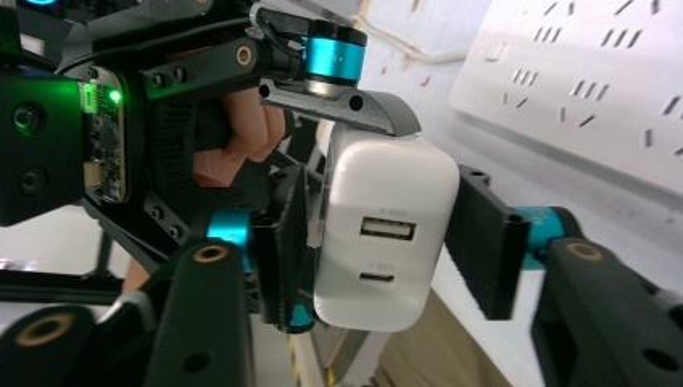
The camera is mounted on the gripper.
<question>Need the closer of the spot at x=472, y=302 and the charger at x=385, y=186 to the camera.</question>
<answer>The charger at x=385, y=186 is in front.</answer>
